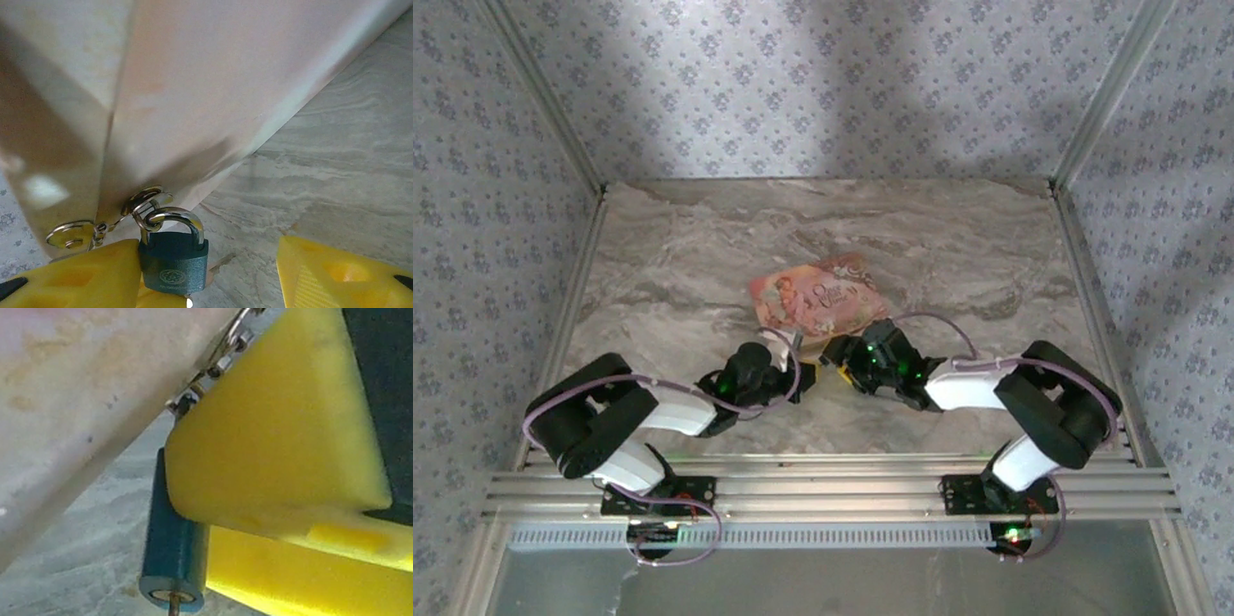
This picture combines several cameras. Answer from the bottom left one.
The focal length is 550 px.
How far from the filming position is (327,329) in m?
0.072

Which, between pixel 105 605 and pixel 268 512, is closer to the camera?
pixel 268 512

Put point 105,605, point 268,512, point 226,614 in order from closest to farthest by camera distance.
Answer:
point 268,512 → point 105,605 → point 226,614

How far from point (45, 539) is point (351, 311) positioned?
3.84 inches

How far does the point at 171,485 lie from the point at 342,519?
0.120 ft

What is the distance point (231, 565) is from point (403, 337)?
0.255 ft

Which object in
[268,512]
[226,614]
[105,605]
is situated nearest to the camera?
[268,512]

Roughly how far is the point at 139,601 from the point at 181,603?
5.1 cm

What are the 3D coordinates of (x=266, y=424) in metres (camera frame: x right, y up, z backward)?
(0.008, 0.005, -0.077)

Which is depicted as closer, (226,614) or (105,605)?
(105,605)

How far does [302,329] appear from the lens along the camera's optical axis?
0.241 ft

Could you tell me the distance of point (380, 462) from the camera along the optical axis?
0.208ft

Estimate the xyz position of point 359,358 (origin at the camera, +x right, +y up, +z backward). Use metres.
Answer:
(0.018, 0.013, -0.068)

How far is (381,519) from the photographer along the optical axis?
65mm

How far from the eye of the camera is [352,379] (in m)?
0.068

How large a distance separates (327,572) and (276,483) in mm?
69

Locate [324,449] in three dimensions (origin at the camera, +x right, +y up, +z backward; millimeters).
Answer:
(14, 2, -68)

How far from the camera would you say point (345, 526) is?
7.1cm

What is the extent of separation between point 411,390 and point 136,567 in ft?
0.335

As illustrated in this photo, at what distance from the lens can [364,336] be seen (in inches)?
2.71

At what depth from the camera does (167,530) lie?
0.096 metres

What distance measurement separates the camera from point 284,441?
0.074 m

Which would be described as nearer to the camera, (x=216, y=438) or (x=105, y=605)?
(x=216, y=438)
